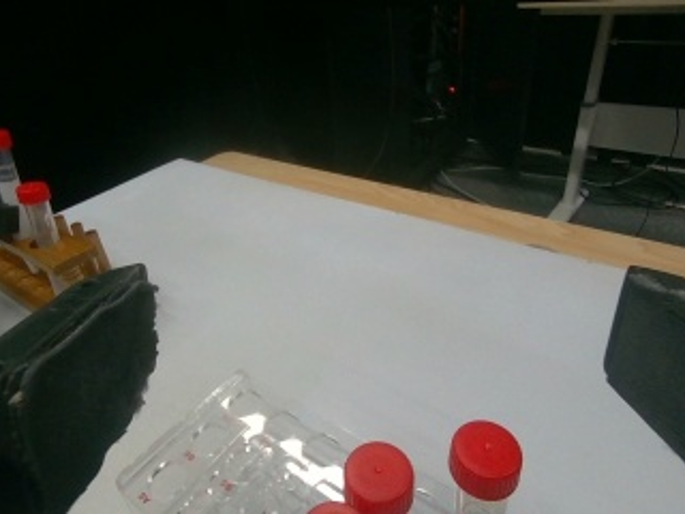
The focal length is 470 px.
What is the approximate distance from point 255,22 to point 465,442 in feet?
5.609

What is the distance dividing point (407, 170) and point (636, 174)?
3.066 ft

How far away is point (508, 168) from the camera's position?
176.6 centimetres

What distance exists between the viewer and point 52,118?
1.110 m

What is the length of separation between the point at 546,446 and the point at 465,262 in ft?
0.644

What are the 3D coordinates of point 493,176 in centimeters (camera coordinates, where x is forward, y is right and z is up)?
(200.6, 64.4, 34.4)

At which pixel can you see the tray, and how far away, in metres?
(232, 450), 0.210 metres

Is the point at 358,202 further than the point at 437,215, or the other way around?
the point at 358,202

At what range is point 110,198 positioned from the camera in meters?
0.628

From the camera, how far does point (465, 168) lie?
2109mm

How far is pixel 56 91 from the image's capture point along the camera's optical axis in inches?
43.45

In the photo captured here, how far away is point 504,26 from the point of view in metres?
1.688

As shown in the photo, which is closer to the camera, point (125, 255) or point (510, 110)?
point (125, 255)

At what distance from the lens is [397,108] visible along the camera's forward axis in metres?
1.615

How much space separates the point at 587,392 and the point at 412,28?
1482 mm

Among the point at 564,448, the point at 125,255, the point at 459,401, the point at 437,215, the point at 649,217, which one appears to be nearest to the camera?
the point at 564,448

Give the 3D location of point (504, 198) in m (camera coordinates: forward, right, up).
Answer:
(1.844, 0.634, 0.232)

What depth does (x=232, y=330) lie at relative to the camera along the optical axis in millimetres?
385
